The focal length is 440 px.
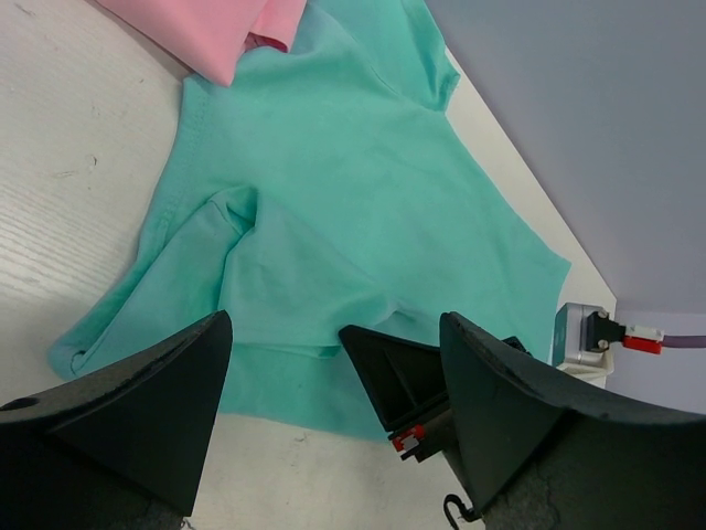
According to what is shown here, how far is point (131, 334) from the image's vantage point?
223 mm

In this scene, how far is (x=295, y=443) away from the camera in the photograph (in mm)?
319

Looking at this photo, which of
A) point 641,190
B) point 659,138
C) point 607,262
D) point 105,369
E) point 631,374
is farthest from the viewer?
point 631,374

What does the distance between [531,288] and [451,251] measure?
0.670 ft

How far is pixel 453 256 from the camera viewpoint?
46.2 cm

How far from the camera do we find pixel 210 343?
0.13 m

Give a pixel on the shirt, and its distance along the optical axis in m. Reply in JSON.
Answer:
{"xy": [322, 398], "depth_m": 0.336}

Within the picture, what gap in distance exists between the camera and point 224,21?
0.25m

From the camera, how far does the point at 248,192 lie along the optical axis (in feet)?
0.93

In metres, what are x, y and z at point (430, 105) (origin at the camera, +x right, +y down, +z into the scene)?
(0.080, -0.164, 0.430)

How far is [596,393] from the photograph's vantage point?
78 millimetres

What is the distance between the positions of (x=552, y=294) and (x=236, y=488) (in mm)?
530

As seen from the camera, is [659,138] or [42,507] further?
[659,138]

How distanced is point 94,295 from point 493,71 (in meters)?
0.44

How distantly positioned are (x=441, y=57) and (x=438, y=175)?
0.373 feet

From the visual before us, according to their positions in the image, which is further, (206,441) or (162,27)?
(162,27)

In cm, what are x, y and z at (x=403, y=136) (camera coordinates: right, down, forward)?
(4.9, -12.3, 40.1)

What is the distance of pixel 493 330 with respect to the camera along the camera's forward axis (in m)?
0.52
